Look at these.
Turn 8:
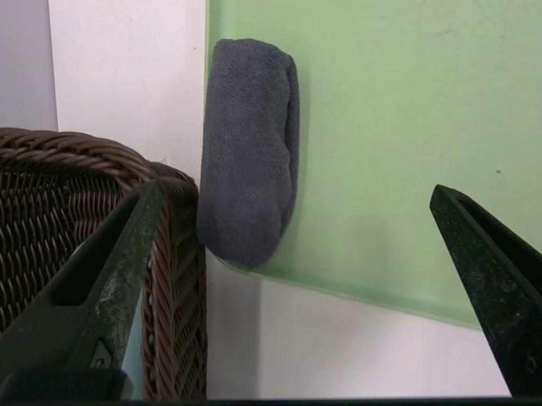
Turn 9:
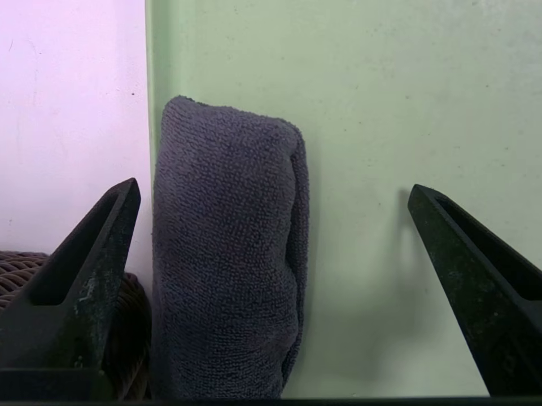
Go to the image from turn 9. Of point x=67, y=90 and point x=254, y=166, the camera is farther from point x=67, y=90.
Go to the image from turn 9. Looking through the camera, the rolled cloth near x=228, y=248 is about 0.112m away.
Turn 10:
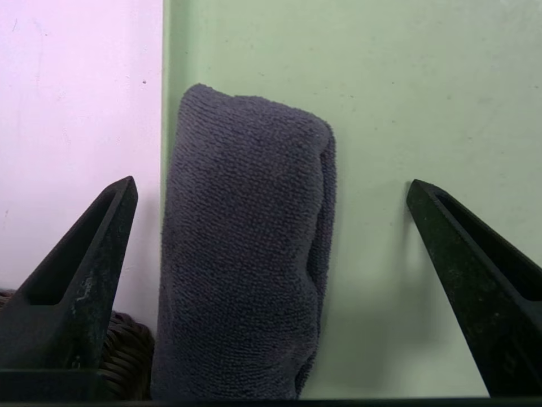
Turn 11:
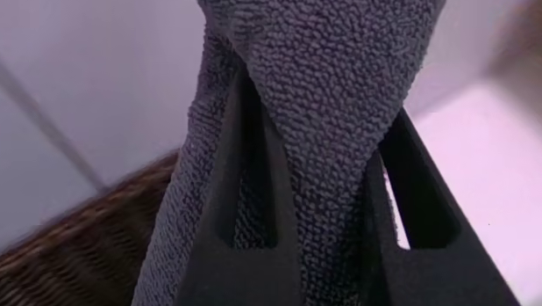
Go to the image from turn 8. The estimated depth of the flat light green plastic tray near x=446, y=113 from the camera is 0.199m.
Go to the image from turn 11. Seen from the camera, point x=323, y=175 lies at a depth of 0.102m.
